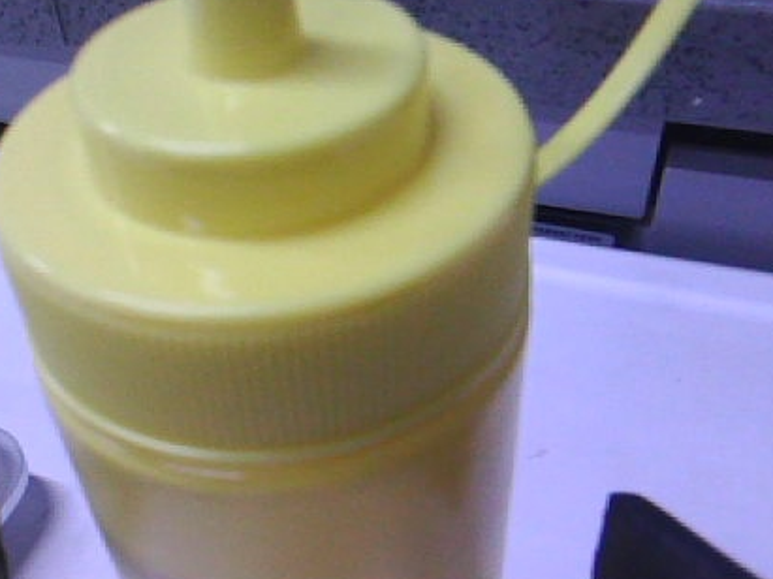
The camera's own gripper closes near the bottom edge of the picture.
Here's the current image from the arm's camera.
Tell me the gap between the fingertips and the bottle. Answer in centimeters. Digits only.
5.1
